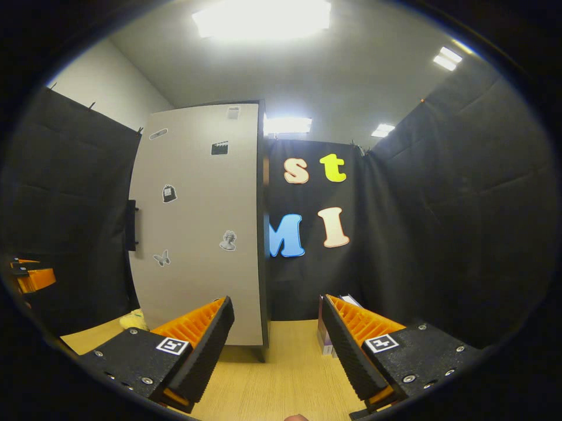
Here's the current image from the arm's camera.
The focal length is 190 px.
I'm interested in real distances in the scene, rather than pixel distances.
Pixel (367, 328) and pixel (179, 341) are 0.10 m apart.
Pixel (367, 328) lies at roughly 0.08 m from the camera.
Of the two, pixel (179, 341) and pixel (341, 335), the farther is pixel (341, 335).
